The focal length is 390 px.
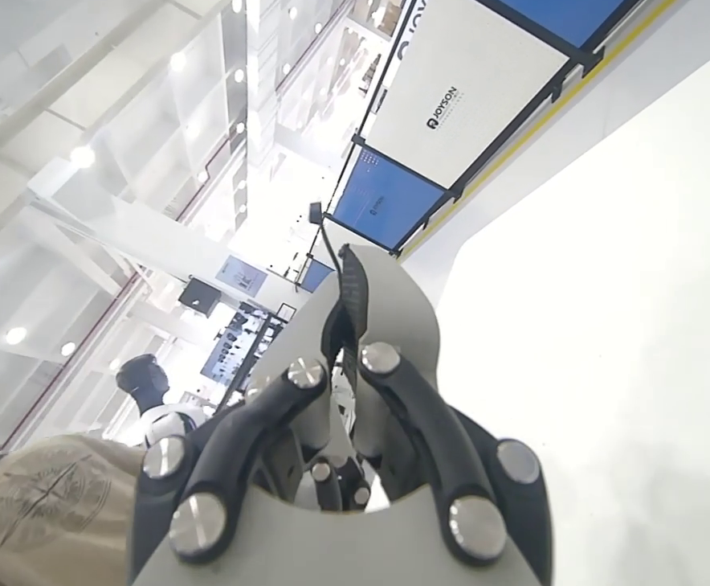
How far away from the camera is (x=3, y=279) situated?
12.503ft

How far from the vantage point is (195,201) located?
19.168 feet

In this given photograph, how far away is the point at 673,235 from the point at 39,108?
4740mm

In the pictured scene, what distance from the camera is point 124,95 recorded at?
11.922ft

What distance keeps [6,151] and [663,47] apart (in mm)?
4713

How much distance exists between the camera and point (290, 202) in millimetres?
6143

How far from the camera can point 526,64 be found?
6.932 ft

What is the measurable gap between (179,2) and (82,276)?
358.1 cm

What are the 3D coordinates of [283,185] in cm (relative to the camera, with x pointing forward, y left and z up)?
(622.6, 117.8, 187.1)

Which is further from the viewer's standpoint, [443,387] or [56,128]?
[56,128]

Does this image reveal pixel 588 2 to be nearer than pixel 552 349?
No

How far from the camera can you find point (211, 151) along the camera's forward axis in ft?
18.906

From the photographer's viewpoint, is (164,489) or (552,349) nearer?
(164,489)

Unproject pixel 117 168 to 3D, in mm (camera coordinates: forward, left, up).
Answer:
(4329, 2887, 1531)

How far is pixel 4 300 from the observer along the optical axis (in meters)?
3.925

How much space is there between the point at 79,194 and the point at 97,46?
5.031 ft

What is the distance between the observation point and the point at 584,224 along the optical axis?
0.411 metres
